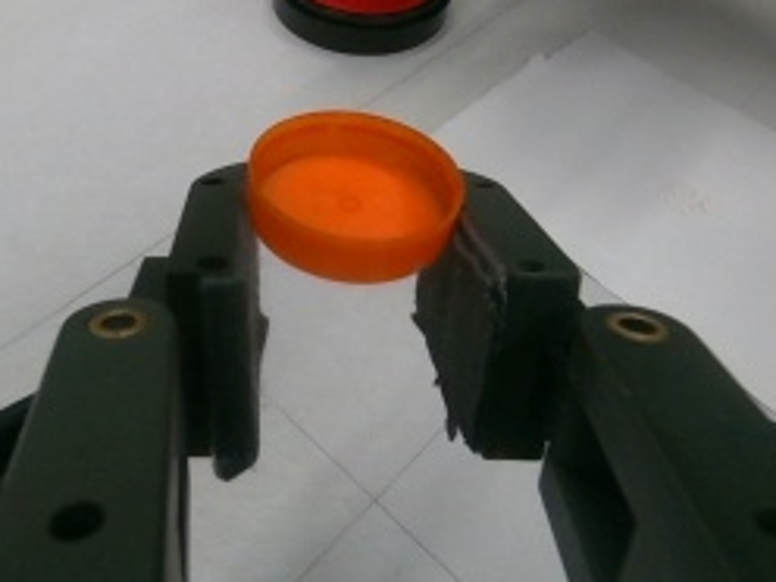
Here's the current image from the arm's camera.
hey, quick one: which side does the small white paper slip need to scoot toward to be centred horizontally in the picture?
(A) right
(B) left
(B) left
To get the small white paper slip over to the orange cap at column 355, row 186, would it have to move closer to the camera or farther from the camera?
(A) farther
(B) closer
(B) closer
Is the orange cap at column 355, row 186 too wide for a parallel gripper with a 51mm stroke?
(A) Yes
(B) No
(B) No
